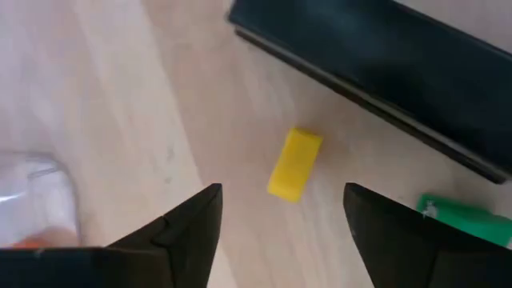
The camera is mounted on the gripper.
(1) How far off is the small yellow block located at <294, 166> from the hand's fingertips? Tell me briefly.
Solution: 2.9 cm.
